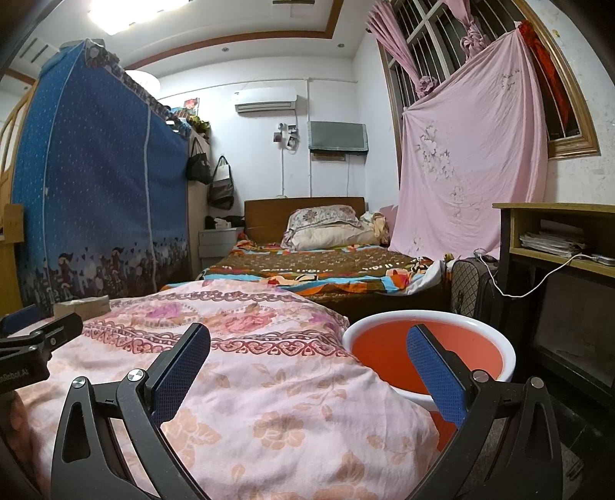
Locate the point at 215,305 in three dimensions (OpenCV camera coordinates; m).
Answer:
(-0.150, 0.082, 0.372)

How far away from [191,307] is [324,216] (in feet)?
6.732

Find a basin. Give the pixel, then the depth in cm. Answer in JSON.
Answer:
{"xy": [496, 342], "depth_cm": 26.6}

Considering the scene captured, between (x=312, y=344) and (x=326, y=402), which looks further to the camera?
(x=312, y=344)

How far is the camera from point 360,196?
9.167 feet

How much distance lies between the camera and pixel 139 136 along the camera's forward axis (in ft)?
3.402

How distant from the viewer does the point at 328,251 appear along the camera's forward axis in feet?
6.679

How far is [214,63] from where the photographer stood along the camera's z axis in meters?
2.397

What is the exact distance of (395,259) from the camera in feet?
4.622

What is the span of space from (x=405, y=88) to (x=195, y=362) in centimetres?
233.7

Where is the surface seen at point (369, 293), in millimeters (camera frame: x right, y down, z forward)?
(223, 126, 795)

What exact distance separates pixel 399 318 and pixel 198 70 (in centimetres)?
387.9

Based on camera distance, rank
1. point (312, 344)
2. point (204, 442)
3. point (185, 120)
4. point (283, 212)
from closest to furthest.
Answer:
1. point (204, 442)
2. point (312, 344)
3. point (185, 120)
4. point (283, 212)

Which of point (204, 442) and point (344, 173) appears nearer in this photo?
point (204, 442)

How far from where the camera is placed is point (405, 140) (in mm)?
1711

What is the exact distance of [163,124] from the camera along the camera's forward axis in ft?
4.312

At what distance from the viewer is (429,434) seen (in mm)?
126

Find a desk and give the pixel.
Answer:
(564,207)

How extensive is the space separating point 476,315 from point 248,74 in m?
3.539
